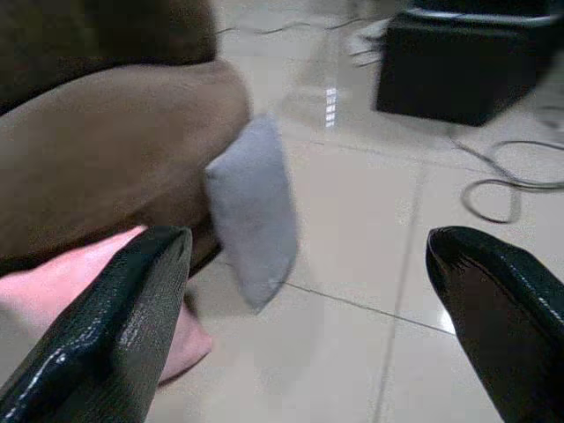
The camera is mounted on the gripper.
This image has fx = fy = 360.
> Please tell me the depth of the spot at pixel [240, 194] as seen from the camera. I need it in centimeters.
64.9 cm
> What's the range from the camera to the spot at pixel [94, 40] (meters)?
0.909 m
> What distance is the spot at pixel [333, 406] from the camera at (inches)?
28.0 in
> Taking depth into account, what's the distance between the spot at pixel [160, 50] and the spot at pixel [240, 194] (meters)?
0.513 m
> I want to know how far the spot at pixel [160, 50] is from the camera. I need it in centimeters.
91.1 cm
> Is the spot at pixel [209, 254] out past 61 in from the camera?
nope
